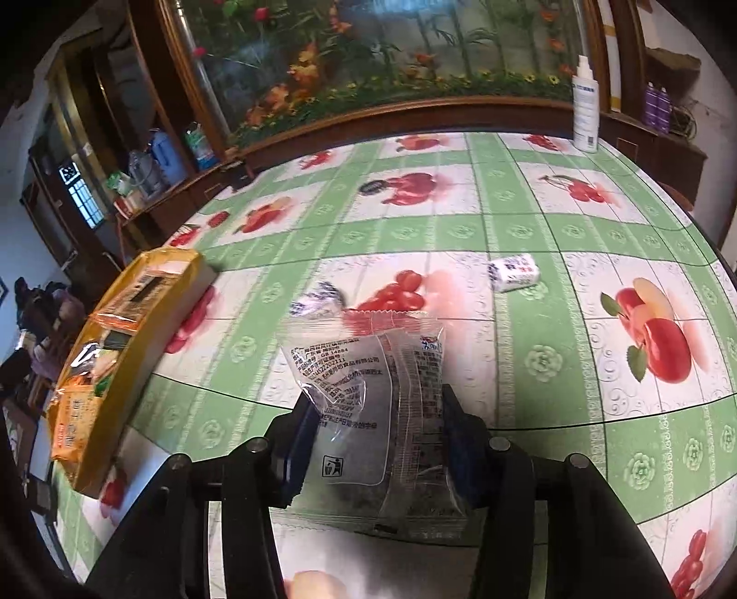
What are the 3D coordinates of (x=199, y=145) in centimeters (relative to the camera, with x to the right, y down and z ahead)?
(-92.9, -90.4, 107.1)

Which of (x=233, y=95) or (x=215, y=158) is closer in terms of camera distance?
(x=233, y=95)

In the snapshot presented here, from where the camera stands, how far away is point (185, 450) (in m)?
0.150

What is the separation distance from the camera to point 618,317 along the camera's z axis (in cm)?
13.7

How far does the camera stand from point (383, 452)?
0.288 ft

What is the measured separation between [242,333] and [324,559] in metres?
0.173

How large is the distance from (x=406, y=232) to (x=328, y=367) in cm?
17.5

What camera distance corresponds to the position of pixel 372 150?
43.3 cm

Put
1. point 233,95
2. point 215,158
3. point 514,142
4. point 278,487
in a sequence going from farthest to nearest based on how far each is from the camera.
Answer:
point 215,158, point 233,95, point 514,142, point 278,487

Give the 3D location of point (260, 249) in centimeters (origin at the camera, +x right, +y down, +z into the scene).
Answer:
(-13.0, -7.7, 29.4)

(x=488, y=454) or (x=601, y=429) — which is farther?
(x=601, y=429)

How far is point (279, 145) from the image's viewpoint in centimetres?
106.7

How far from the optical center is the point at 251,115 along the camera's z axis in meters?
1.011

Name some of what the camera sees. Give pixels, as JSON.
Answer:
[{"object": "clear plastic snack packet", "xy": [369, 406]}]

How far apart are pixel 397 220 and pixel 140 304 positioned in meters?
0.271

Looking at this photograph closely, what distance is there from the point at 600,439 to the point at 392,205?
0.275 meters

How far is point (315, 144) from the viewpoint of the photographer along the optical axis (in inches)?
41.57

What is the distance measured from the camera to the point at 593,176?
25.7cm
